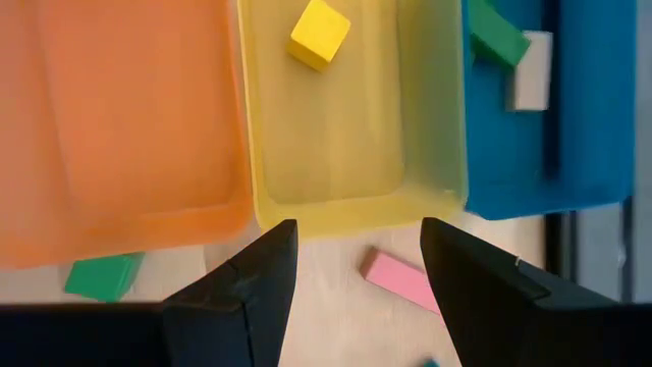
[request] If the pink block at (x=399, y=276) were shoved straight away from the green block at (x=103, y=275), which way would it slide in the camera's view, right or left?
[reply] right
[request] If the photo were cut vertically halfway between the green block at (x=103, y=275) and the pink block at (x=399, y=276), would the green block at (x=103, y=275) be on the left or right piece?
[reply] left
